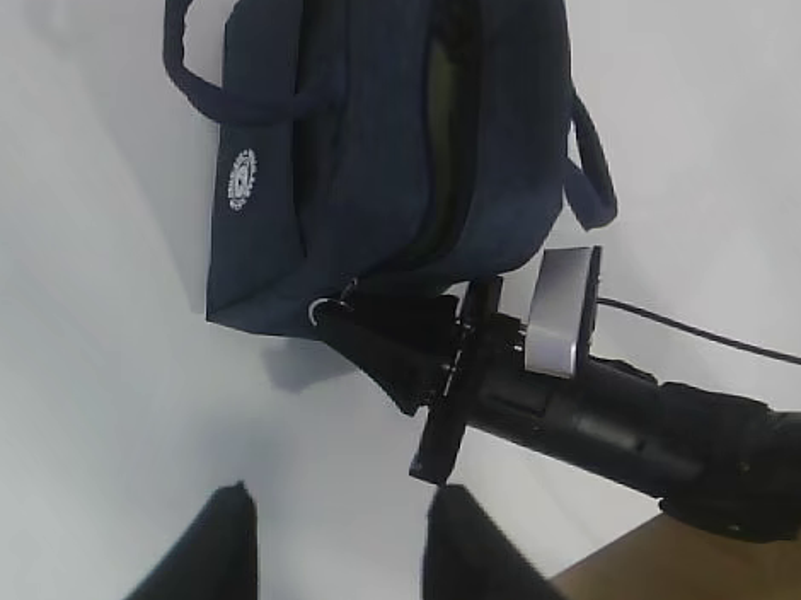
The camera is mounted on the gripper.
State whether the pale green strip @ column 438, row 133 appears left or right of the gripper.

Right.

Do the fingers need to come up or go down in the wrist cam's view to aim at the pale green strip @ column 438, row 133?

Up.

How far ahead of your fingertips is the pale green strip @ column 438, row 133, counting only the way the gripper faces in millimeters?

209 millimeters.

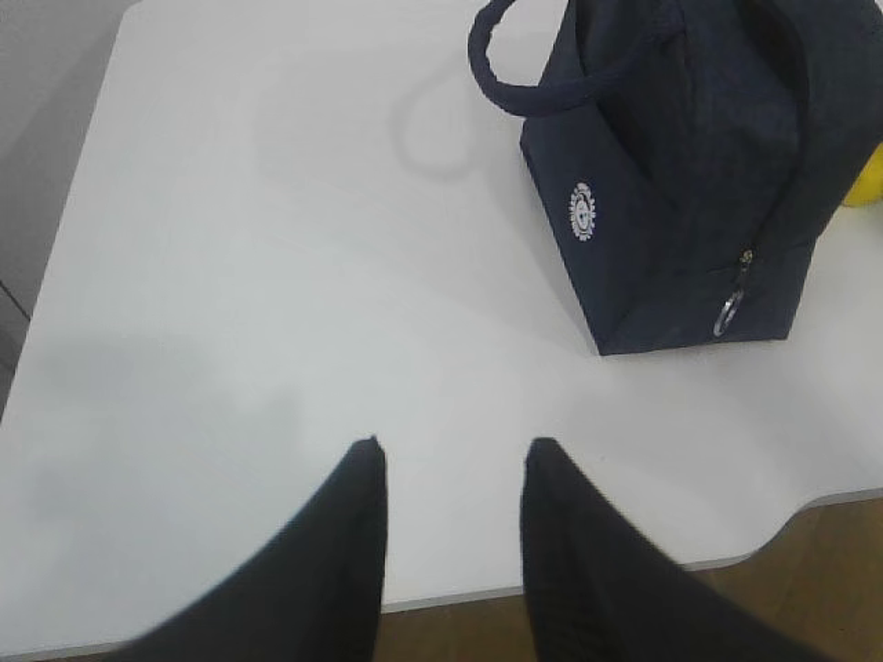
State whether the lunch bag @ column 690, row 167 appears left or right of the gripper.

Right.

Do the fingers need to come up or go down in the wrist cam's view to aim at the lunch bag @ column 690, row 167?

Up.

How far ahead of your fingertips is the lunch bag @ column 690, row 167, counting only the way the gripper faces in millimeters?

226 millimeters.

